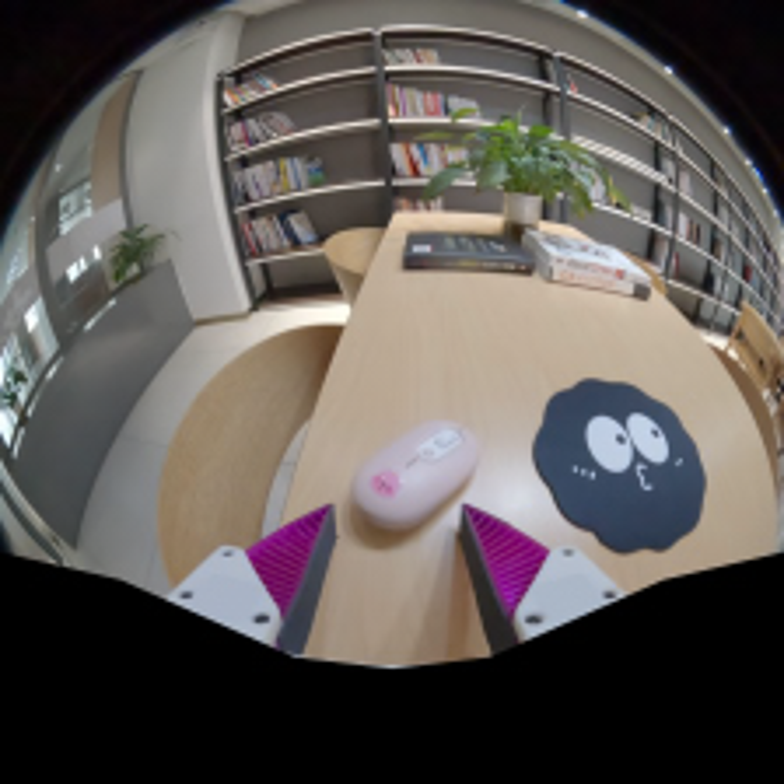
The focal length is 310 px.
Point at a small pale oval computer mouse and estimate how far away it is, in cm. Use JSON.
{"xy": [404, 484], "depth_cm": 18.7}
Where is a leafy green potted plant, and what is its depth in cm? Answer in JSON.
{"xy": [533, 166], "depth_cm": 43.6}
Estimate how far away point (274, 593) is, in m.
0.08
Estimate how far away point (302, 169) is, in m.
1.56
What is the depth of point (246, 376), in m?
0.41
